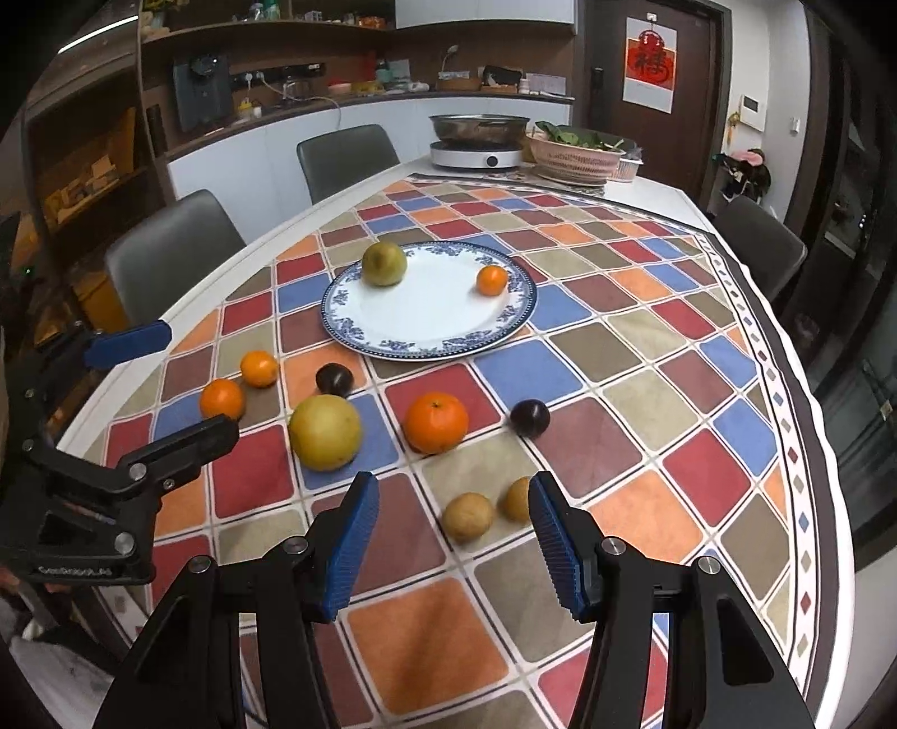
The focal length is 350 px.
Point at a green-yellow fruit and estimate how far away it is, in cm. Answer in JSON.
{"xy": [325, 429], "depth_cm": 19.2}
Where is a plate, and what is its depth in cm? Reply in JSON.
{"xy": [434, 314], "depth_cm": 32.6}
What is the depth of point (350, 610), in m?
0.157
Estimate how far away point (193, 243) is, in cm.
64.4
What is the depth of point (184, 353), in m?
0.310
